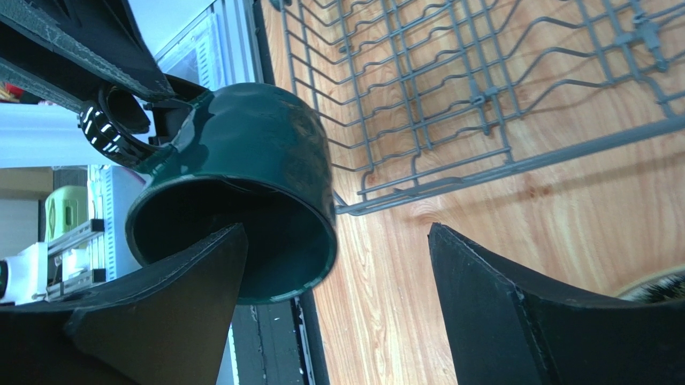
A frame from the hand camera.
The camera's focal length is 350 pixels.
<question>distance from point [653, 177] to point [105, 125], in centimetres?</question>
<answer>Close to 35.9 cm.</answer>
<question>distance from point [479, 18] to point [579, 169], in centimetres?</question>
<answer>Close to 17.9 cm.</answer>
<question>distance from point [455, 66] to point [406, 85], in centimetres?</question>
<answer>Close to 5.6 cm.</answer>
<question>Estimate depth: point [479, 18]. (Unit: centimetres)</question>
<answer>It's 35.1 cm away.</answer>
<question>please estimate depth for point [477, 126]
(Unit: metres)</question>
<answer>Looks like 0.335 m.</answer>
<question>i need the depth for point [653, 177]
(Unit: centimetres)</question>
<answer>I'd estimate 26.5 cm.</answer>
